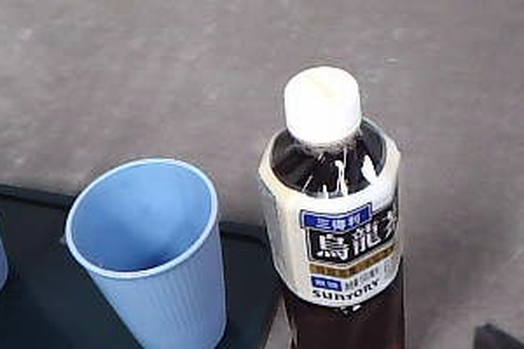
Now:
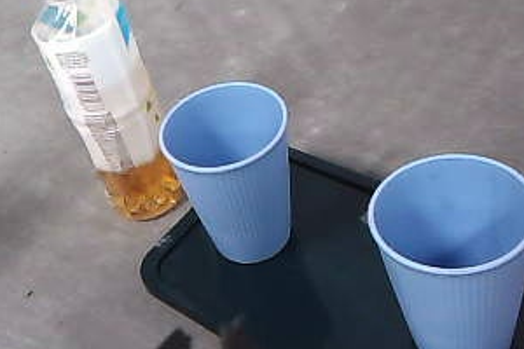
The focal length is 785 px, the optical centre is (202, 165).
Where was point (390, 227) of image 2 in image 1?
[91, 242]
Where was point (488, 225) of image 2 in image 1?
[182, 220]
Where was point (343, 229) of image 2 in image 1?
[60, 253]
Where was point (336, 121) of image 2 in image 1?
[38, 148]
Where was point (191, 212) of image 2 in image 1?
out of view
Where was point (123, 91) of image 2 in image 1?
out of view
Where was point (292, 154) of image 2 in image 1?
out of view
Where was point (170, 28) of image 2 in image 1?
out of view
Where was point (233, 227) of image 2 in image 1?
out of view
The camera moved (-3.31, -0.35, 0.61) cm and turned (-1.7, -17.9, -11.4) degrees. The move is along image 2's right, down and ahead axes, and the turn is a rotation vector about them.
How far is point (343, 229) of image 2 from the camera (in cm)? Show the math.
Same point in image 1: (60, 253)
Lens distortion: small
With the camera's turn undone = (60, 253) rotated by (1.7, 17.9, 11.4) degrees = (294, 224)
Shift in x = 294 − 343 = -49 px
Pixels from centre = 294 − 202 = 92 px
Depth = (focal length × move right − pixels from centre × move ahead) / shift = (785 × (-3.31) − 92 × 0.61) / (-49) = (-2598.35 − 56.12) / (-49) = -2654.47 / (-49) = 54.2 cm
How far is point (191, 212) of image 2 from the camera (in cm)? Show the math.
Same point in image 1: out of view, so can't triangulate
Estimated depth ≈ 59.7 cm
